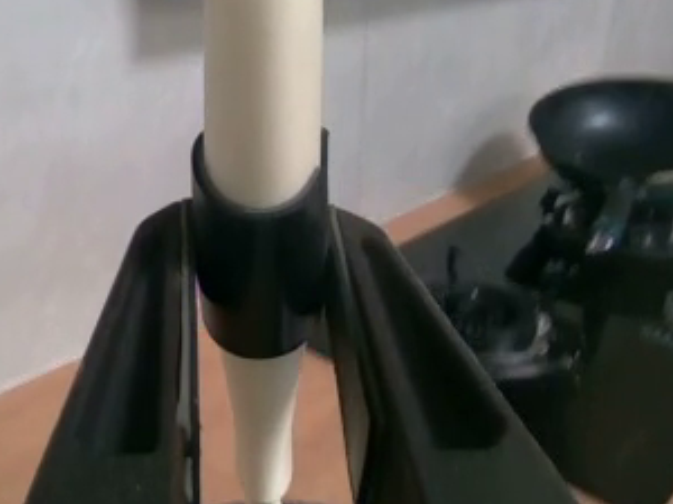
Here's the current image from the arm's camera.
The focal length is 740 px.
distance from the dark pan near <658, 122> to the point at <452, 243> is roughly 37 centimeters
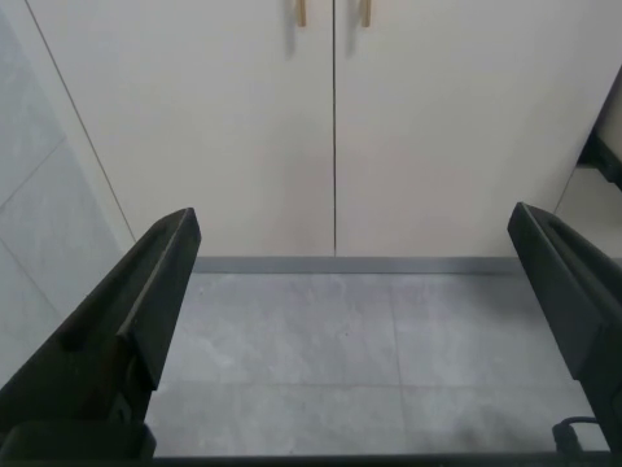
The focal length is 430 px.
distance from the point at <360, 293> to the floor near <456, 376> is roughly 28 centimeters
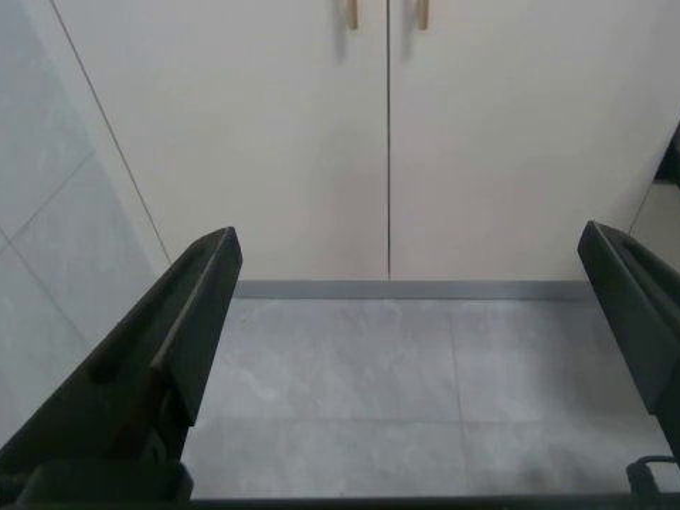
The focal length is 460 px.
distance from the point at <142, 54> to the shut cupboard doors near <387, 135> is roughly 34 centimeters
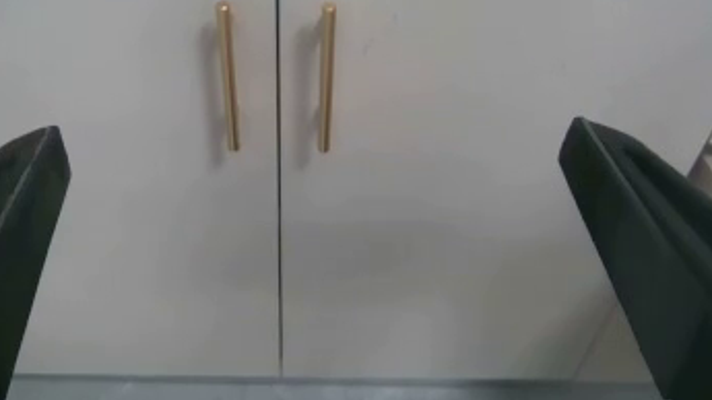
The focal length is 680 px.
distance from the cabinet doors near <267, 252> to the point at <48, 392> is roughly 58 centimeters
